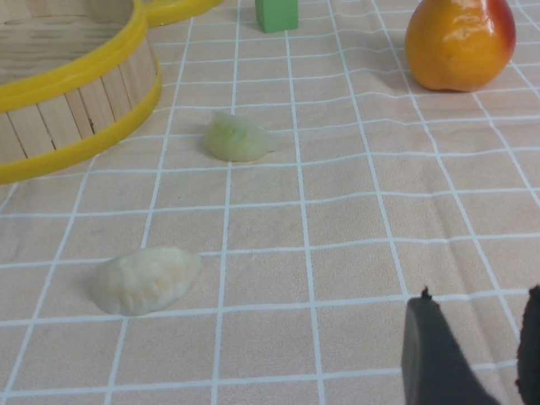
Query: Point (440, 204) — depth? [cm] Round it. Write numbers in words.
Result: Thirty-one centimetres.
Query: Where along the depth axis is point (245, 77), counting from the camera? [cm] Round it. Write numbers in words.
Result: Forty-three centimetres.
Query: At what distance from the camera does point (135, 226) appear? [cm] Round it. Write numbers in words.
Result: Thirty-two centimetres.
Query: Range to point (76, 353)? [cm] Round it. Write numbers in words.
Result: Twenty-five centimetres.
Query: Report the depth value at point (408, 267). [cm] Round it. Write numbers in words.
Result: Twenty-eight centimetres.
Query: Quick one: depth of point (136, 261)? [cm] Round it. Write numbers in words.
Result: Twenty-six centimetres.
Query: What's the z-distance of point (252, 220) from the camera? [cm] Round it. Write numbers in words.
Result: Thirty-one centimetres.
Query: How distant is point (76, 353) from point (245, 77)? [cm] Round it. Write numbers in words.
Result: Twenty-seven centimetres.
